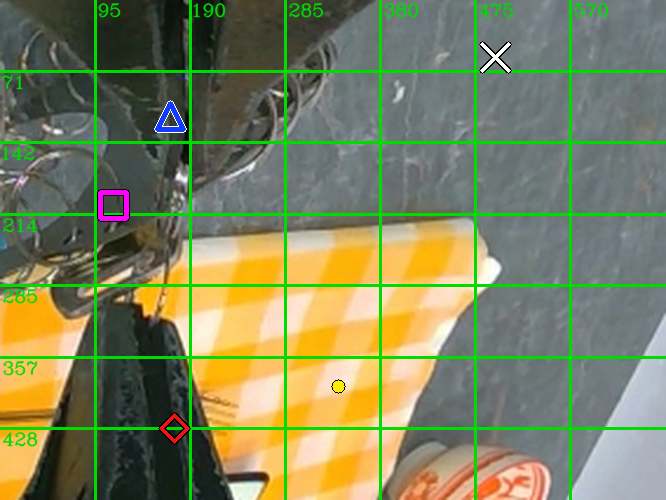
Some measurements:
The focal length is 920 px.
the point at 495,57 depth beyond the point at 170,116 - 13 in
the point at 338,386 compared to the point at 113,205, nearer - the point at 113,205
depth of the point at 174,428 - 5 in
